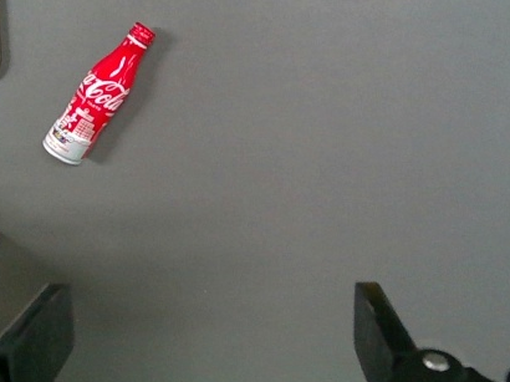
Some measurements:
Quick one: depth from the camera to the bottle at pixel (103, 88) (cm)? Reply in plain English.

It's roughly 55.5 cm from the lens.

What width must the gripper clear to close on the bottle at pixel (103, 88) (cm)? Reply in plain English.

About 5.3 cm across.

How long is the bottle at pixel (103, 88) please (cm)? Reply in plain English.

Best guess, 18.9 cm.

